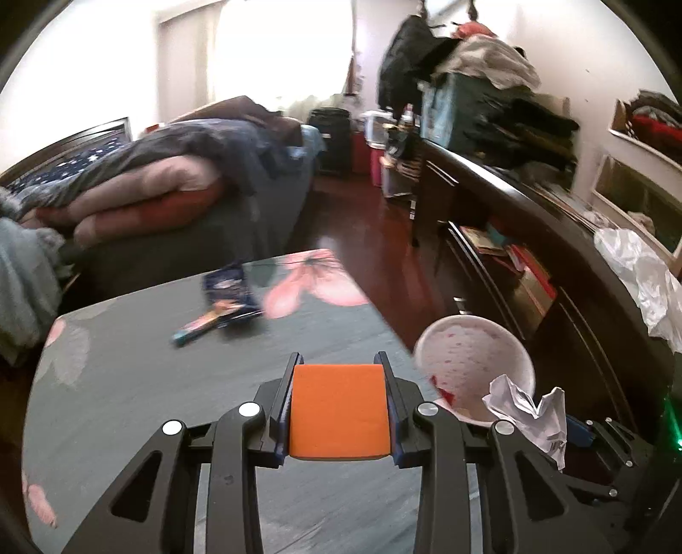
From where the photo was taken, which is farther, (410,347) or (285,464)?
(410,347)

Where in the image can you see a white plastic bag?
(648, 273)

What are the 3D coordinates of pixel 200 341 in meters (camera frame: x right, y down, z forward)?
(-0.164, 0.058, 0.281)

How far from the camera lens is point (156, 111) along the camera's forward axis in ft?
6.72

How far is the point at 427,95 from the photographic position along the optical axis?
34.39 inches

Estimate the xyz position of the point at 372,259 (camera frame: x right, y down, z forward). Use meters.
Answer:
(0.192, -0.183, 1.403)

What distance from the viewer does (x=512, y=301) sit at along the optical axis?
573 millimetres

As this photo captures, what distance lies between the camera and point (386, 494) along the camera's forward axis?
16.2cm

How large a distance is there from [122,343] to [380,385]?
0.36 metres

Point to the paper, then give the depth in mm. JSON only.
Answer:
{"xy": [529, 409], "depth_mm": 138}

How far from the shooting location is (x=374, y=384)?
8.4cm

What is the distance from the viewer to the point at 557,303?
363 mm

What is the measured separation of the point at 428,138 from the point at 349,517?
4.423 feet

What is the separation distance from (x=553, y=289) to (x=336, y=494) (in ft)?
1.93

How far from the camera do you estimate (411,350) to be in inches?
37.06

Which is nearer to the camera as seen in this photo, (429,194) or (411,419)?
(411,419)

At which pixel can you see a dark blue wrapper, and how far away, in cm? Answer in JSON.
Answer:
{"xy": [230, 290], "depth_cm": 34.5}

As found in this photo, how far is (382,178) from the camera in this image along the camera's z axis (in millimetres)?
2217

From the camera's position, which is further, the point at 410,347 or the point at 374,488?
the point at 410,347

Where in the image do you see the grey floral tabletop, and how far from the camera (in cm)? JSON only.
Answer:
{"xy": [171, 384], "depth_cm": 23.1}

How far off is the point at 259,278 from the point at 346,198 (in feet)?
6.22

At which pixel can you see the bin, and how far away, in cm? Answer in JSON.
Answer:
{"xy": [473, 354], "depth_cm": 47.1}
